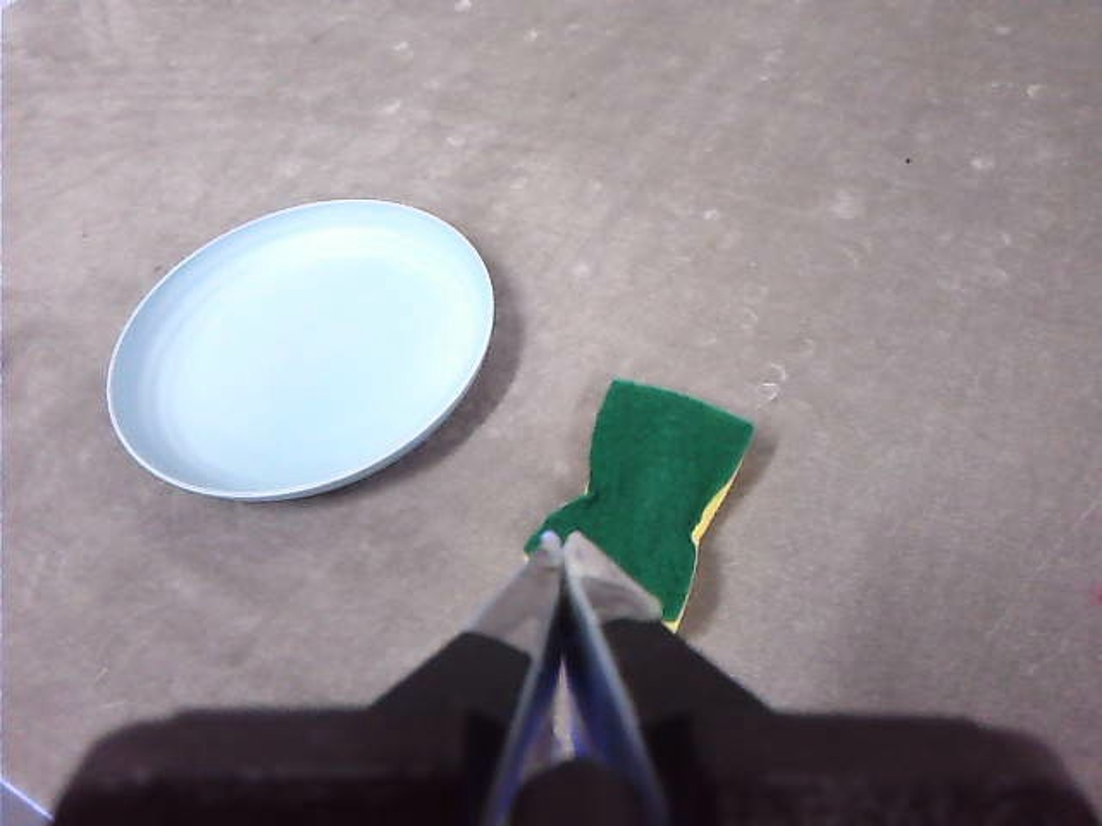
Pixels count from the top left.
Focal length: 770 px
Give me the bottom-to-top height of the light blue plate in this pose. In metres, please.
0.023 metres

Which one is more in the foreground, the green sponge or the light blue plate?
the green sponge

